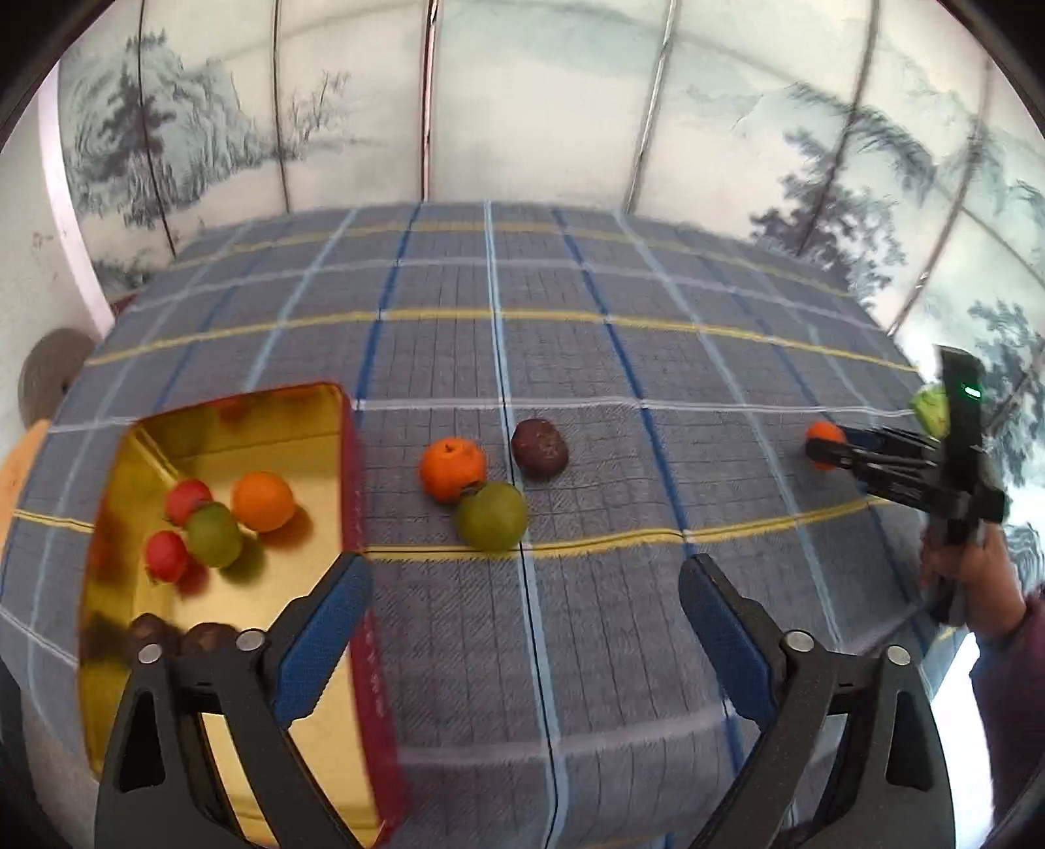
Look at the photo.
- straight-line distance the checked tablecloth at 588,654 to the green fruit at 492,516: 0.087 m
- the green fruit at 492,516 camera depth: 0.196 m
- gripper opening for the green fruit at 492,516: 0.038 m
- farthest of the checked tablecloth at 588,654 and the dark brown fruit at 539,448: the dark brown fruit
